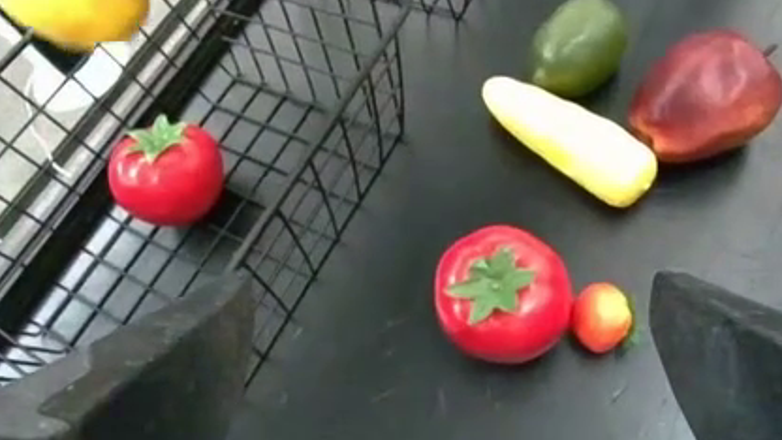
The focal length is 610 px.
Operator: In this photo, which edge of the red tomato at x=504, y=298 faces toward the red apple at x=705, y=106: left or right?
(A) left (B) right
Robot: B
Operator: Which way would a fan aimed from the red tomato at x=504, y=298 at the red apple push the air, right or left as seen by the camera?
(A) left (B) right
Robot: B
Operator: For a loop over y counting down from height-1 in top-left-origin pixel coordinates, which is reached first, the red apple or the red tomato at x=504, y=298?
(A) the red apple (B) the red tomato
Robot: B
